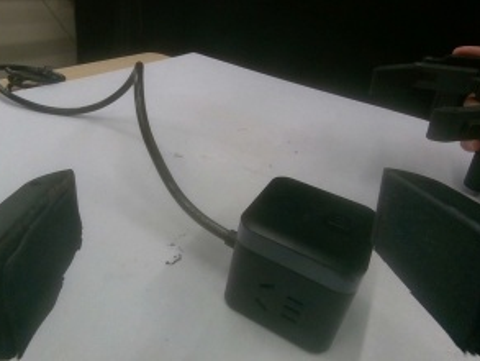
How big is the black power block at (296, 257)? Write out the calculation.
Actual size ≈ 7.8 cm
Endpoints: (265, 326), (327, 192)
Apparent size = √((327 − 265)² + (326 − 192)²) = 148 px
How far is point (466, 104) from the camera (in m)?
0.29
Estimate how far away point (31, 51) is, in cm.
150.9
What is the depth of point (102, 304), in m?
0.19
